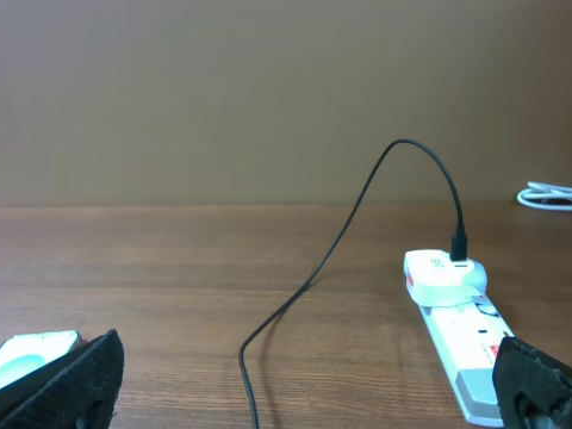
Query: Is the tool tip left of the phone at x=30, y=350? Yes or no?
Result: no
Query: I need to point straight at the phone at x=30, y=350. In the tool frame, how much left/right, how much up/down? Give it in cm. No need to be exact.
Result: 25 to the left / 18 down
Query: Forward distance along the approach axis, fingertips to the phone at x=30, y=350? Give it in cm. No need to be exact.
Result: 19
